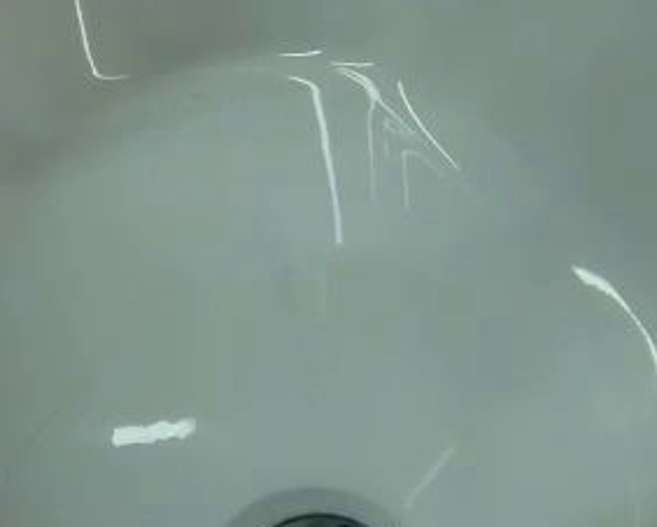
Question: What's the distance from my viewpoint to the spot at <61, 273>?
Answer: 28.3 cm.

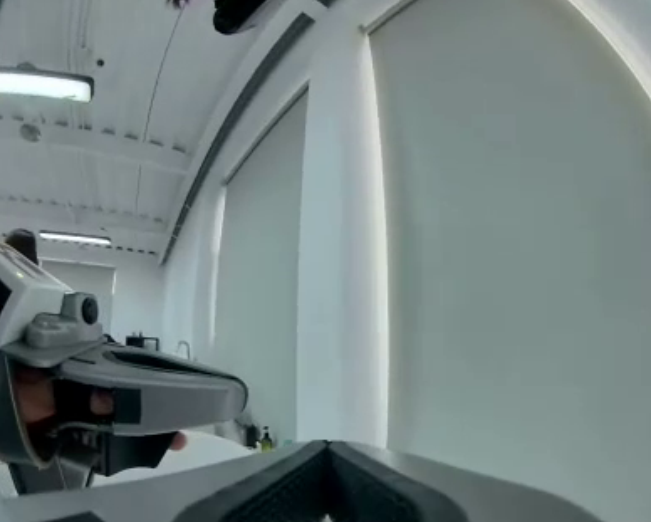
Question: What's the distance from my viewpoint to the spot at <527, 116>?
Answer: 48.7 cm.

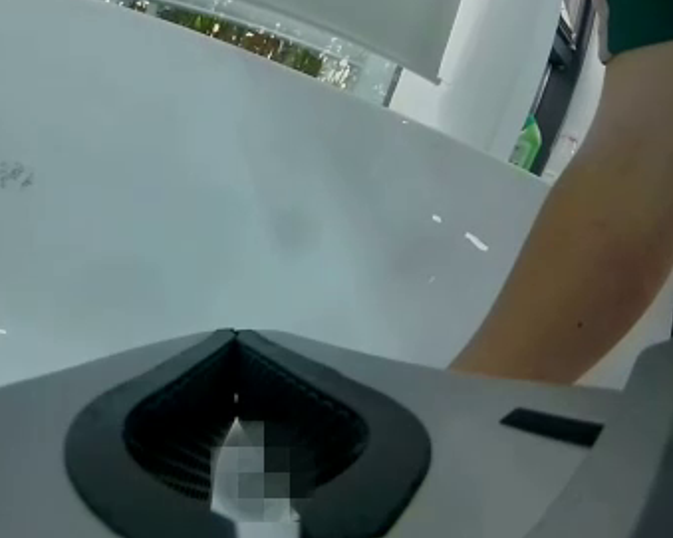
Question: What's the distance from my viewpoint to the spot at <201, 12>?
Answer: 61.5 cm.

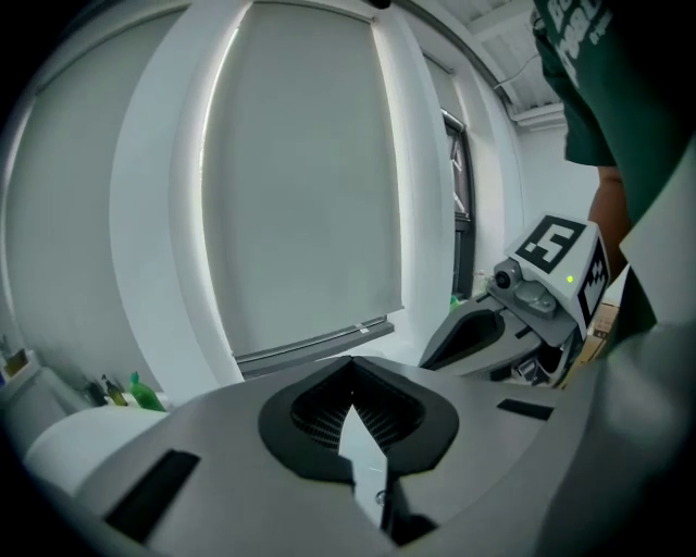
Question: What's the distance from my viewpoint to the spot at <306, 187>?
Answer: 50.8 cm.

